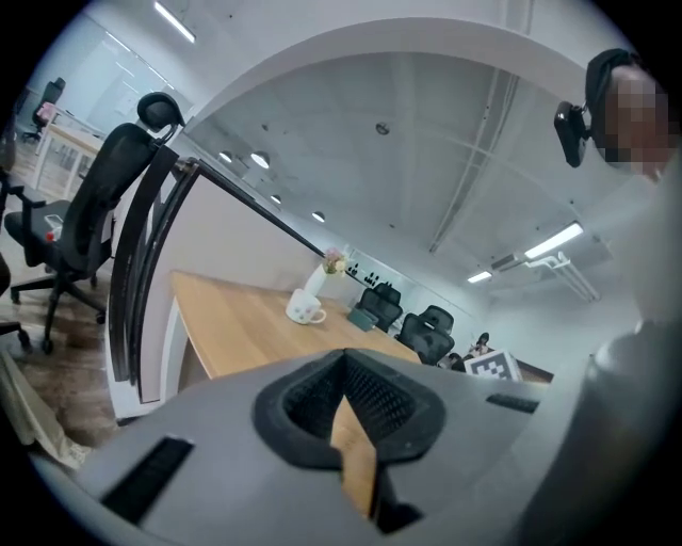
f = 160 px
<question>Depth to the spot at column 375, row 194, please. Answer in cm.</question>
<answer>431.5 cm.</answer>
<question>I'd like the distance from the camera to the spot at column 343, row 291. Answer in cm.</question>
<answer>Depth: 142.0 cm.</answer>
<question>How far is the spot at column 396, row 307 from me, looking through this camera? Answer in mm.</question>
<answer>The depth is 1776 mm.</answer>
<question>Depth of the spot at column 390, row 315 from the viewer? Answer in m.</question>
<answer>Looks like 1.757 m.</answer>
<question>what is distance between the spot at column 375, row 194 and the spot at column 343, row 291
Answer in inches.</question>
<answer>Estimated: 151.4 in.</answer>
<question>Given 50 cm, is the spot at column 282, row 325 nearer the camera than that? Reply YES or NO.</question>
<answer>YES</answer>
